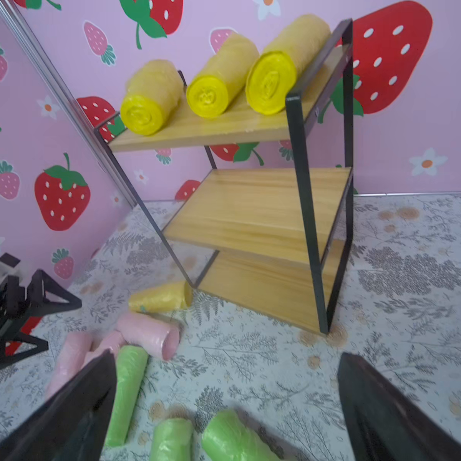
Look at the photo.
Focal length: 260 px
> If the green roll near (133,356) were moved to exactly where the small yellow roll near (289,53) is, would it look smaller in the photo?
no
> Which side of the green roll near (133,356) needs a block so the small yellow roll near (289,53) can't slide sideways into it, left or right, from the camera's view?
right
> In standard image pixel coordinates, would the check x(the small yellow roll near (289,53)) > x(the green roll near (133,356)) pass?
yes
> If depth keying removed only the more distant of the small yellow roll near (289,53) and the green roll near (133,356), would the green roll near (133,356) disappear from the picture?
yes
